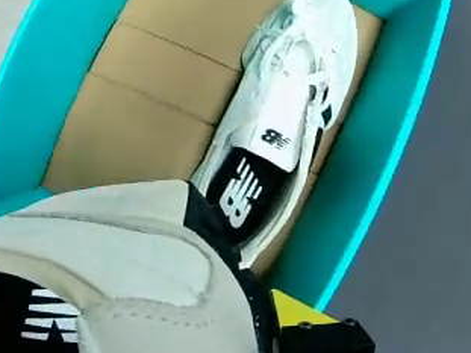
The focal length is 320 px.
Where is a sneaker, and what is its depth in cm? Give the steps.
Location: (299, 56)
Edge pixels: (230, 102), (319, 139)
Size in pixels = sqrt((319 - 230)^2 + (139 - 102)^2) = 96 px
Real size ≈ 7.4 cm
Distance from the camera = focal length * real size / size in pixels = 320 * 7.4 / 96 = 24.7 cm
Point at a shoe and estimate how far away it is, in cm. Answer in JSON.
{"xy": [81, 291], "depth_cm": 6.2}
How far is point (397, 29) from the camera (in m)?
0.28
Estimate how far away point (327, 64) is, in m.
0.25
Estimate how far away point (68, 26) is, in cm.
23.8
